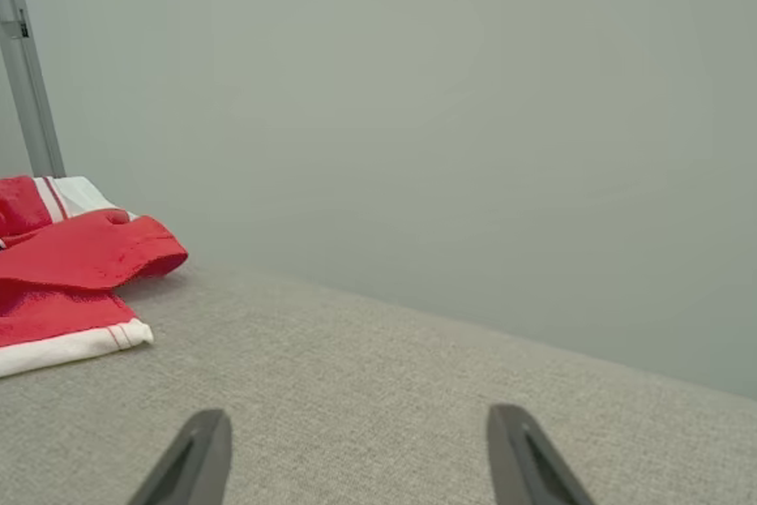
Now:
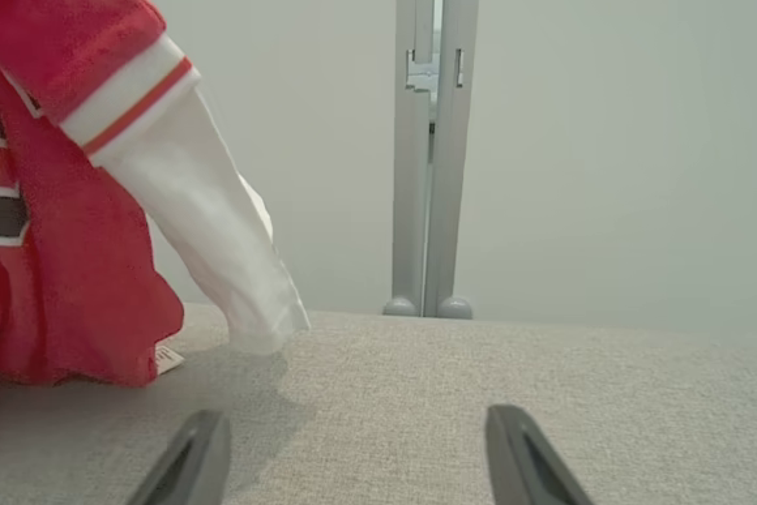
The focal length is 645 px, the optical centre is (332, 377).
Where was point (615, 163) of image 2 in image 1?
out of view
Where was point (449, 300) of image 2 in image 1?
out of view
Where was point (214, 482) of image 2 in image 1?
on the gripper
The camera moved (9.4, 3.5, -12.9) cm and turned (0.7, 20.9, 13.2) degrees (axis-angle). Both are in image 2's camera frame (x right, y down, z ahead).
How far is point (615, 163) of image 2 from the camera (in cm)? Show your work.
Same point in image 1: out of view, so can't triangulate
Depth ≈ 65.0 cm
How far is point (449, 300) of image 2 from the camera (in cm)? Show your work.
Same point in image 1: out of view, so can't triangulate
Depth ≈ 75.8 cm
